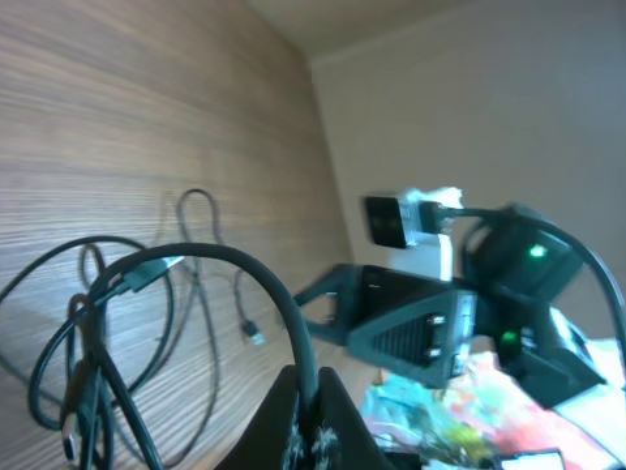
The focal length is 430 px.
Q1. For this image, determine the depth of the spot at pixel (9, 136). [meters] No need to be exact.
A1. 0.29

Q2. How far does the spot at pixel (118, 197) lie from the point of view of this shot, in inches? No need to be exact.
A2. 14

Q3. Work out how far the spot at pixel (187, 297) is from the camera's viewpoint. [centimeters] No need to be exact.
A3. 43

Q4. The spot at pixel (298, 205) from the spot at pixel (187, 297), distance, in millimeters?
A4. 369

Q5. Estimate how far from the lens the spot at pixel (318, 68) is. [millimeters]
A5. 1035

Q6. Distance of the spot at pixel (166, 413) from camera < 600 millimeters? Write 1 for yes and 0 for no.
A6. 1

